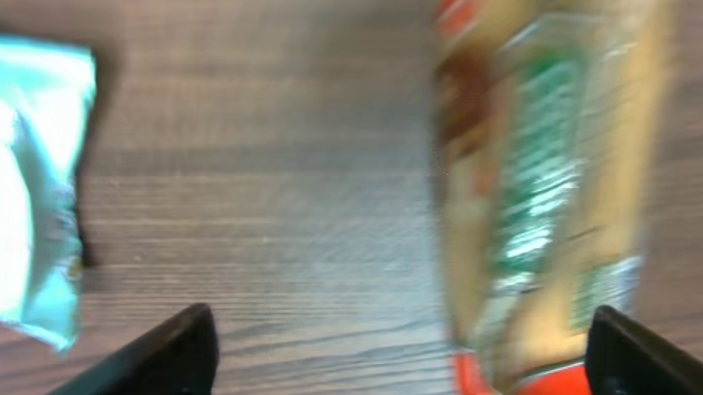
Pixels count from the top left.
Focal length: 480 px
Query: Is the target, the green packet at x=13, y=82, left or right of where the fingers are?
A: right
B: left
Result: B: left
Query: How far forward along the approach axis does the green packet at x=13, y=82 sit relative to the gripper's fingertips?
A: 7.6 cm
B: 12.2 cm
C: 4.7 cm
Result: A: 7.6 cm
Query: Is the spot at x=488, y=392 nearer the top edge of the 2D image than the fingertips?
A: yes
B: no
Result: B: no
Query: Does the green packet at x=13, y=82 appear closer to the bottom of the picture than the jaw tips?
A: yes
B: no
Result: B: no
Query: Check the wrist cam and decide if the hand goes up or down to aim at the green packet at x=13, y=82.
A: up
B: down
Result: A: up
